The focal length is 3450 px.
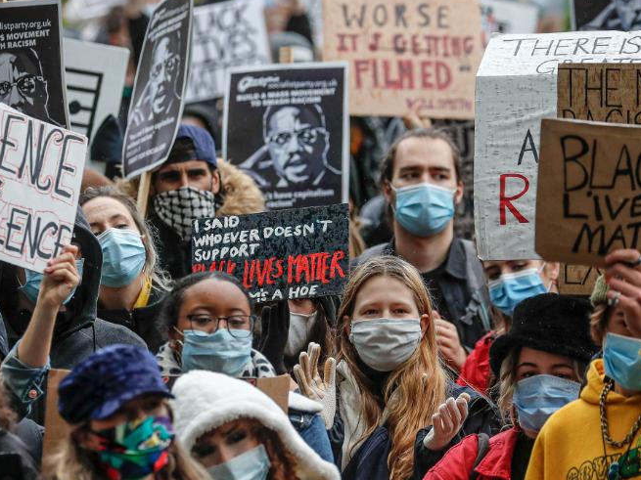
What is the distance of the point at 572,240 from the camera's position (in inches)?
373

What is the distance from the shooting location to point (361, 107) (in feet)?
66.9

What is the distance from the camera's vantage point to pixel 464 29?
20.9 metres

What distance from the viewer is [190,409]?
9.48 metres

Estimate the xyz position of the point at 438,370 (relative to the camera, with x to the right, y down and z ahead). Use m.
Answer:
(0.44, 0.49, 12.81)

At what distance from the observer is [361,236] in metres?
18.5

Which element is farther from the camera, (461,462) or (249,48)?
(249,48)

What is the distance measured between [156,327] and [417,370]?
1195mm

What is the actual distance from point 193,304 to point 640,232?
3.01 m

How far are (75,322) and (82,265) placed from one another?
21cm

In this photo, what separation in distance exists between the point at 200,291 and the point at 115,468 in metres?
3.64

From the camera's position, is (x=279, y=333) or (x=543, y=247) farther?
(x=279, y=333)

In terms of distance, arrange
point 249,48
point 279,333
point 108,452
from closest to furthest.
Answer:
1. point 108,452
2. point 279,333
3. point 249,48

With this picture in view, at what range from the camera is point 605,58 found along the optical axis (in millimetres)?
12106

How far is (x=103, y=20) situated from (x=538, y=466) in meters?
19.1

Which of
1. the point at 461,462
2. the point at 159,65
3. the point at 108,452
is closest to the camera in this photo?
the point at 108,452

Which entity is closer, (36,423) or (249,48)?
(36,423)

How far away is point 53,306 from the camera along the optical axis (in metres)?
10.7

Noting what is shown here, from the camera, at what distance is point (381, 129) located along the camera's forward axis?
22.1 meters

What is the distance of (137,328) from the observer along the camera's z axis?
13786 millimetres

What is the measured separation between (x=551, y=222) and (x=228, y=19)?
533 inches

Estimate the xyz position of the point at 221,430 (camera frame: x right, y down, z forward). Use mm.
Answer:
(-274, 529, 9555)

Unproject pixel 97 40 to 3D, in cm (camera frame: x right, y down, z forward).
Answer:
(-170, -152, 2617)
